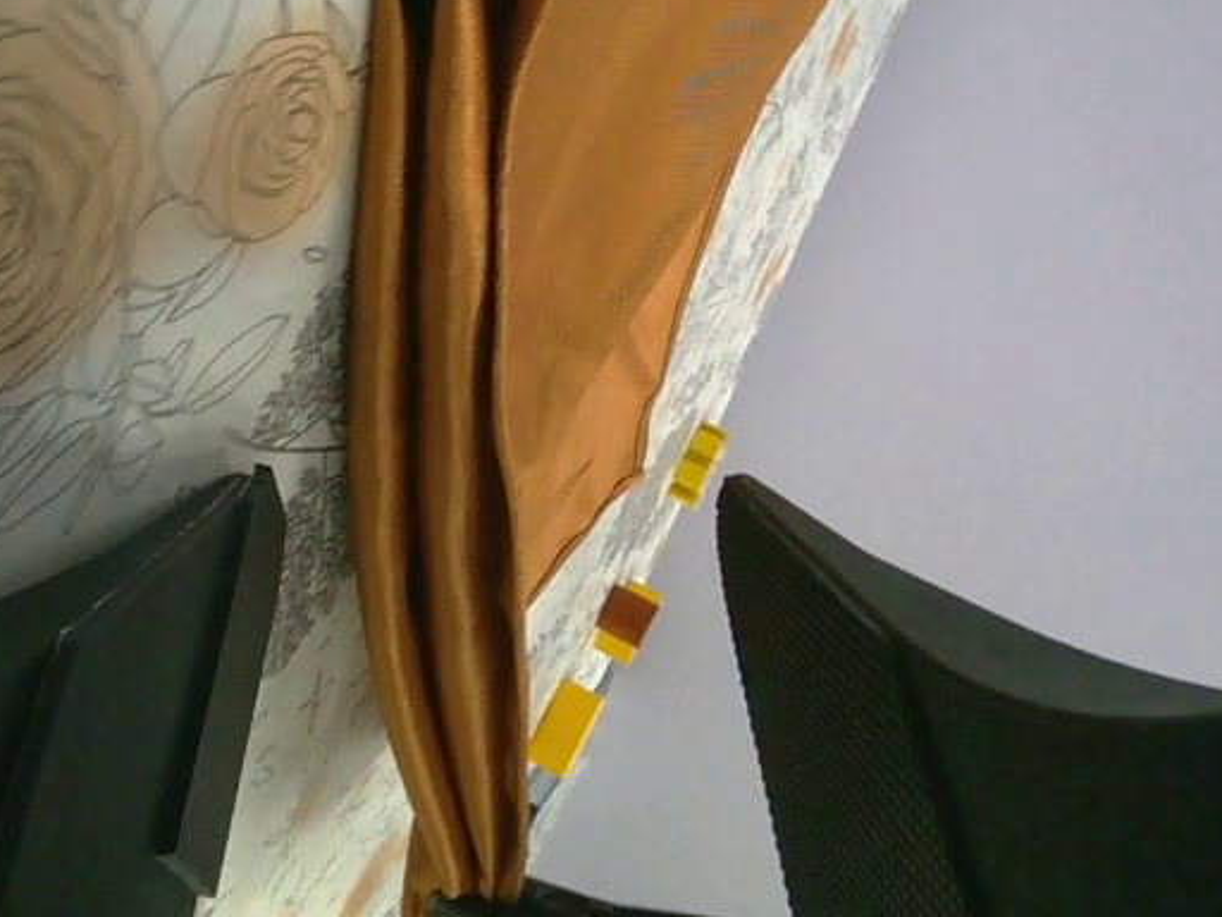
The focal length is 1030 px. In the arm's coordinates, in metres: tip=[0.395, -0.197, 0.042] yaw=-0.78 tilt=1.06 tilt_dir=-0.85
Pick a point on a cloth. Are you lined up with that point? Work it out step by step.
Cloth: pixel (593, 15)
Spot straight below the gripper: (312, 396)
Error right in the picture: about 0.067 m
Error up in the picture: about 0.031 m
Picture right, in the arm's axes = (cos(yaw), sin(yaw)) = (cos(-0.78), sin(-0.78)) = (0.711, -0.703)
Picture up, in the arm's axes = (-sin(yaw), cos(yaw)) = (0.703, 0.711)
Move = error right * picture right + error up * picture up = 0.067 * (0.711, -0.703) + 0.031 * (0.703, 0.711) = (0.069, -0.025) m
Goal = tip + move = (0.395, -0.197) + (0.069, -0.025) = (0.464, -0.222) m
Distance to move = sqrt(0.069^2 + (-0.025)^2) = 0.073 m
Lined up (within 0.02 m)? 0.073 >= 0.02, so no
